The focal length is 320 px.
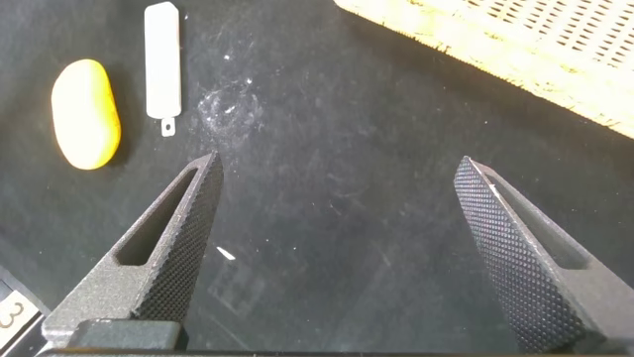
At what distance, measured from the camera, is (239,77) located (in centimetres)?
33.7

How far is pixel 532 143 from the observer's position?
0.863ft

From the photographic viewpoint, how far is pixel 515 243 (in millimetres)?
90

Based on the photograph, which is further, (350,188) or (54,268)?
(54,268)

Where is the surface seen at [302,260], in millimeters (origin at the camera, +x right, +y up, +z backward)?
(-12, -75, -309)

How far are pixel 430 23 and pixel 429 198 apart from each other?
0.472 ft

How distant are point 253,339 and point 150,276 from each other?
10.68 inches

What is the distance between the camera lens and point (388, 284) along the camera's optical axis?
0.941 feet

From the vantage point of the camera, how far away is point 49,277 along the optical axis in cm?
39.2

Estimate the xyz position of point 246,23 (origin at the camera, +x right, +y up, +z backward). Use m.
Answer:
(-0.073, 0.168, -0.339)

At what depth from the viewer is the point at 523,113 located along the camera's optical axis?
10.47 inches

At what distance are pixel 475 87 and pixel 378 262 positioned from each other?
0.17m

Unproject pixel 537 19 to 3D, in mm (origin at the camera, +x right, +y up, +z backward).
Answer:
(184, 134, -263)

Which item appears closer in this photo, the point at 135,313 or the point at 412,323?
the point at 135,313

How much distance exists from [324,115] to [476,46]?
139mm

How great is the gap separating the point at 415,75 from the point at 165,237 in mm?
264

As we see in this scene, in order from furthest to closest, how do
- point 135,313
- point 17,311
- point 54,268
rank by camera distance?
point 17,311 > point 54,268 > point 135,313

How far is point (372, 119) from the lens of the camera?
11.76 inches

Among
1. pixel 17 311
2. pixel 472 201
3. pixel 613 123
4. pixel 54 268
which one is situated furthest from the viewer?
pixel 17 311

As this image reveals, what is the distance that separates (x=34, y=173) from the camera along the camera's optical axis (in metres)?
0.41

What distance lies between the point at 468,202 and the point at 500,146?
18.4cm

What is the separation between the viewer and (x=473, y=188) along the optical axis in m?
0.12
